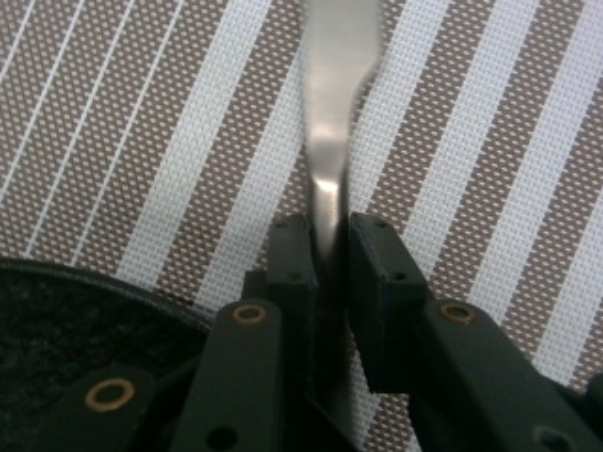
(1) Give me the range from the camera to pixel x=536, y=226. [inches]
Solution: 4.6
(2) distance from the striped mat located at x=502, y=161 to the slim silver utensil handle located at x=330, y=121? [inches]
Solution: 2.2
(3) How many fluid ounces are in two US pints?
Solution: Two US pints equal 32 US fluid ounces.
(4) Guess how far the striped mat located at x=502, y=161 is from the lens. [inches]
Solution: 4.6
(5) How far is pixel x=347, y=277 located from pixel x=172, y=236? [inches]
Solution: 2.0
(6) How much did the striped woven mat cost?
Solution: The photo gives no way to tell what the mat cost.
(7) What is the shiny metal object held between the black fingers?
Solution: A table knife
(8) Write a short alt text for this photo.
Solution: A black gripper closes around a silver utensil lying on a brown and white striped woven surface.
